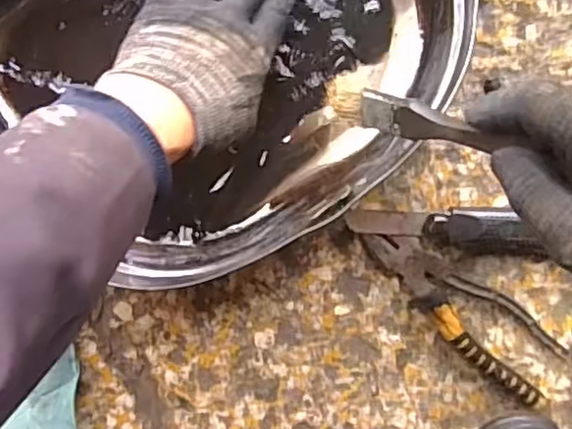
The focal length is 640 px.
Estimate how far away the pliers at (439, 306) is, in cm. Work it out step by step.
Edge pixels: (359, 233), (540, 406)
Real size across the view ≈ 18.9 cm
Size in the image = √((540 − 359)² + (406 − 233)²) = 250 px
Distance = focal length × real size / size in the image = 640 × 18.9 / 250 = 48.4 cm
